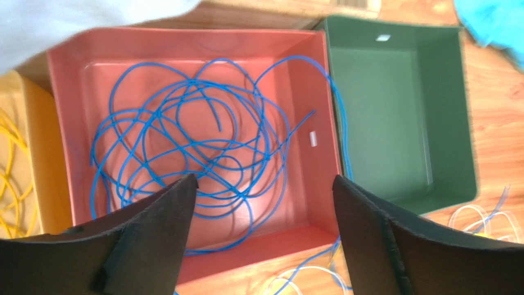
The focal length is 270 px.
Query: If the robot moves its gripper to the left, does the gripper head away from the dark green plastic tray at <394, 111>? (yes/no)
Result: yes
Query: Along the horizontal axis of the image, is the red plastic tray at <75, 137> left or right of the dark green plastic tray at <394, 111>?
Result: left
Query: Moving the red plastic tray at <75, 137> so it sits at the dark green plastic tray at <394, 111>: farther from the camera, or closer to the camera?
Result: farther
